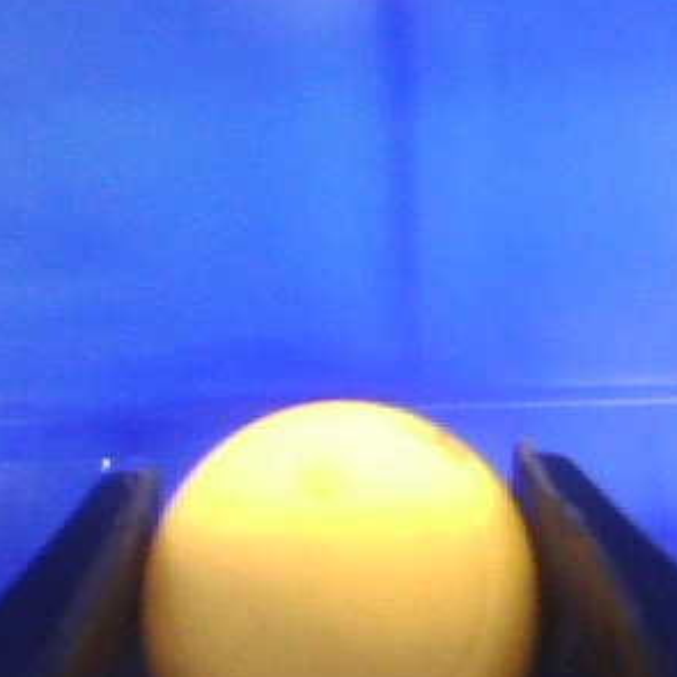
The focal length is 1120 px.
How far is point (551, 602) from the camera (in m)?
0.107
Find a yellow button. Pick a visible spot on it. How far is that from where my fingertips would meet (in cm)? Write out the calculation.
Where the fingertips would meet: at (336, 549), depth ≈ 11.7 cm
Yellow button: at (338, 588), depth ≈ 10.0 cm
Ahead = object depth - fingertip depth = 10.0 - 11.7 = -1.7 cm
Right of the fingertips ≈ 0.0 cm
Down from the fingertips ≈ -0.1 cm
Straight-line distance = √(ahead² + right² + down²) = √((-1.7)² + 0.0² + (-0.1)²) = 1.7 cm
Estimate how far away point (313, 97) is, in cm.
10.7
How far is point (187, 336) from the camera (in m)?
0.156
